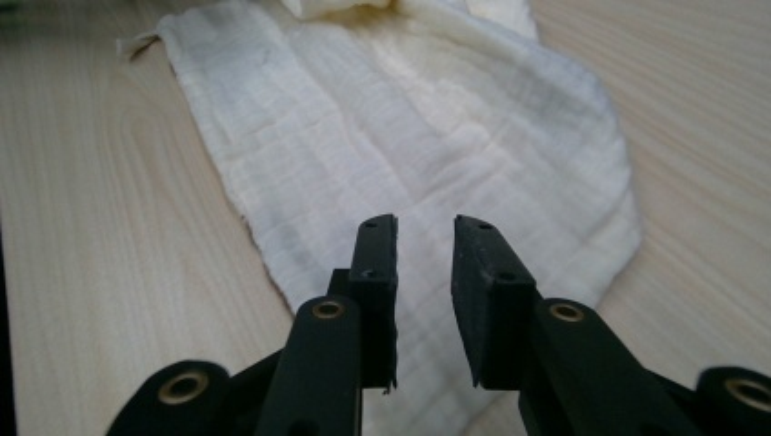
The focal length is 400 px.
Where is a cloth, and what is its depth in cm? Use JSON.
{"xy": [400, 108], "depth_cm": 19.8}
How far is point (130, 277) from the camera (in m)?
0.162
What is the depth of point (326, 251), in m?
0.158
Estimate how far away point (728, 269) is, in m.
0.139
